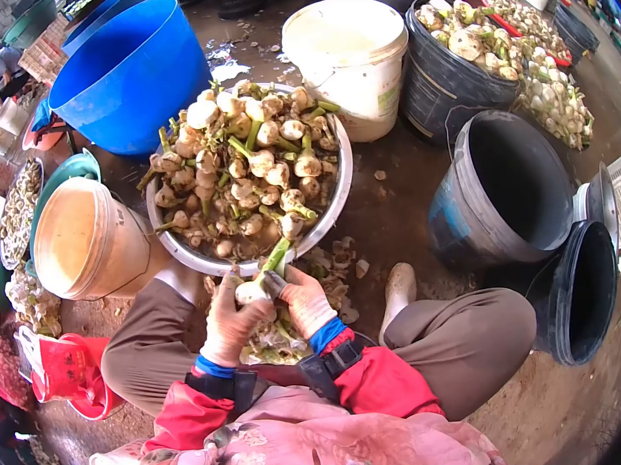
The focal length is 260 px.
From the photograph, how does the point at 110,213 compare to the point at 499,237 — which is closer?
the point at 499,237

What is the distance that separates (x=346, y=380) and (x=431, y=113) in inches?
28.03

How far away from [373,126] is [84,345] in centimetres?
103.1

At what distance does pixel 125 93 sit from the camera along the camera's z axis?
517mm

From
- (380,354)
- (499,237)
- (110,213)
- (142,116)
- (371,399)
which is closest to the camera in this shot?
(371,399)

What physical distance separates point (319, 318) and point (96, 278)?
47.3 centimetres

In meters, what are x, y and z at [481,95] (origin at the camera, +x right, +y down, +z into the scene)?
(0.416, -0.309, 0.460)

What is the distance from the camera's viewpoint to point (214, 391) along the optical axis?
0.311 metres

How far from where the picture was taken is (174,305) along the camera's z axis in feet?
1.768

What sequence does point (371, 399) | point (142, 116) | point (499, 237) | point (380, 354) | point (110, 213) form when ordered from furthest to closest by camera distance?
point (142, 116), point (110, 213), point (499, 237), point (380, 354), point (371, 399)

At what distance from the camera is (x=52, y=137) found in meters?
0.949

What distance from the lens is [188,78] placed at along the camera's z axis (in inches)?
25.08

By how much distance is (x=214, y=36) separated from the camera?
1233mm

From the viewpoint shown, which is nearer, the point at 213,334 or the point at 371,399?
the point at 371,399

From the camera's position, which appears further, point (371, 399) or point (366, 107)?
point (366, 107)

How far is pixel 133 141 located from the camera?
70.6 cm

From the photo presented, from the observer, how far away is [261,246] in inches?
23.72

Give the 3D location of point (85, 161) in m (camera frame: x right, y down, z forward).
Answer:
(-0.906, -0.288, 0.755)

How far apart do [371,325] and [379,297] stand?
0.079 metres

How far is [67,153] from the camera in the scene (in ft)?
3.590

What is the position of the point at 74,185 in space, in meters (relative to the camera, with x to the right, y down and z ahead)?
(-0.600, -0.117, 0.467)

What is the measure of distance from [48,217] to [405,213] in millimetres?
1055

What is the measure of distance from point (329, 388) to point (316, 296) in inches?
5.56
